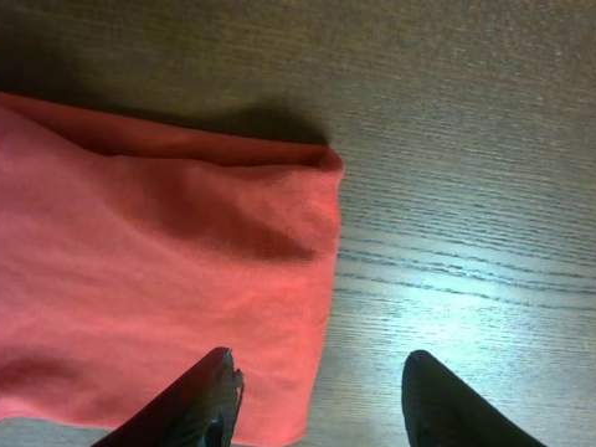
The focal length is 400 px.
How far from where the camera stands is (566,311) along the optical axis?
0.688 feet

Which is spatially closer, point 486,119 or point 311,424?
point 486,119

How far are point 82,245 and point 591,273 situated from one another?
0.24 metres

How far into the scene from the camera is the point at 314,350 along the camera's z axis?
199mm

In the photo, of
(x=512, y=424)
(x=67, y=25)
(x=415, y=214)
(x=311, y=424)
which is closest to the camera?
(x=512, y=424)

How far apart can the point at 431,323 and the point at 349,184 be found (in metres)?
0.09

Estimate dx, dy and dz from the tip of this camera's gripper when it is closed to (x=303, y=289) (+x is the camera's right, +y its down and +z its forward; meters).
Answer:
(-0.002, -0.006, 0.082)

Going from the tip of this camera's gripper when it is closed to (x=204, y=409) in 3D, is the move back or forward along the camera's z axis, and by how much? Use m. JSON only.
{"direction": "back", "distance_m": 0.022}

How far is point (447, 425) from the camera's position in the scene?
0.07 meters

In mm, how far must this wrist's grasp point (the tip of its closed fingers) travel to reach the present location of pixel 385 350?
136

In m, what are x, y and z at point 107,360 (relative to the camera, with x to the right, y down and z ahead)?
(-0.092, 0.067, 0.200)

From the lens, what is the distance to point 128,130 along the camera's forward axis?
0.16m

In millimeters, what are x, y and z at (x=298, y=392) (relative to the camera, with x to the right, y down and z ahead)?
(1, 89, 211)

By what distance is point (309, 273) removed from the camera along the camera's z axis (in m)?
0.17

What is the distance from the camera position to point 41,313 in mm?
183

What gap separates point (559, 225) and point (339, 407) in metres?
0.16

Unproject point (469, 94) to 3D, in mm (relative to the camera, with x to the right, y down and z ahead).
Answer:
(71, -53, 162)

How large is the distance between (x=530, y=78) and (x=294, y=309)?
0.459ft

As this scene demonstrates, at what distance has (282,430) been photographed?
0.22 m

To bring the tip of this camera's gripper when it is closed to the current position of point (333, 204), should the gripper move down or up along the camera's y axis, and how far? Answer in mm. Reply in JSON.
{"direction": "up", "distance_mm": 43}

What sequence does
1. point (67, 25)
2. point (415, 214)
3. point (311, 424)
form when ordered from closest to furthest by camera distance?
point (67, 25) → point (415, 214) → point (311, 424)

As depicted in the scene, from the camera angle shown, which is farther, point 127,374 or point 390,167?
point 127,374

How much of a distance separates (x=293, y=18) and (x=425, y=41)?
2.03 inches

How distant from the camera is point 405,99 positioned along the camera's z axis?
0.16 meters

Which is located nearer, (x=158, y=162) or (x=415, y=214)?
(x=158, y=162)

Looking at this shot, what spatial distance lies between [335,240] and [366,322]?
6.2 centimetres

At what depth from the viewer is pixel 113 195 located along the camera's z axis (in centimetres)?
15.6
